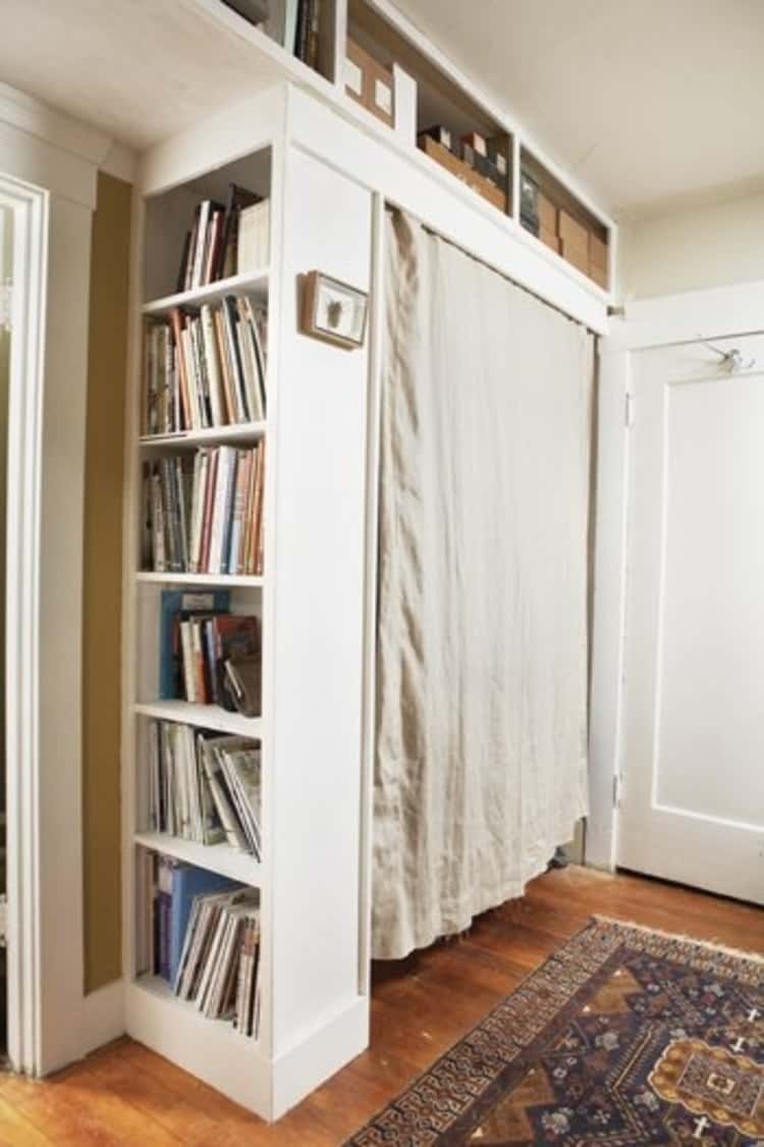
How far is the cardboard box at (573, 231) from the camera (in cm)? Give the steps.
Endpoints: (561, 209), (583, 256)
Real size ≈ 18.0 cm
Size in the image = √((583 − 561)² + (256 − 209)²) = 52 px
Focal length ≈ 780 px
Distance = focal length × real size / size in the image = 780 × 18.0 / 52 = 270.0 cm
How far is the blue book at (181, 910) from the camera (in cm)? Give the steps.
Endpoints: (232, 880), (166, 979)
Real size ≈ 28.3 cm
Size in the image = √((232 − 166)² + (979 − 880)²) = 119 px
Distance = focal length × real size / size in the image = 780 × 28.3 / 119 = 185.5 cm
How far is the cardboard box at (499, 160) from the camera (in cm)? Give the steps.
Endpoints: (493, 136), (499, 177)
Real size ≈ 12.5 cm
Size in the image = √((499 − 493)² + (177 − 136)²) = 41 px
Distance = focal length × real size / size in the image = 780 × 12.5 / 41 = 237.8 cm
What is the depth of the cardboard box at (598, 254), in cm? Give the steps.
Endpoints: (598, 237), (598, 268)
Real size ≈ 11.8 cm
Size in the image = 268 − 237 = 31 px
Distance = focal length × real size / size in the image = 780 × 11.8 / 31 = 296.9 cm
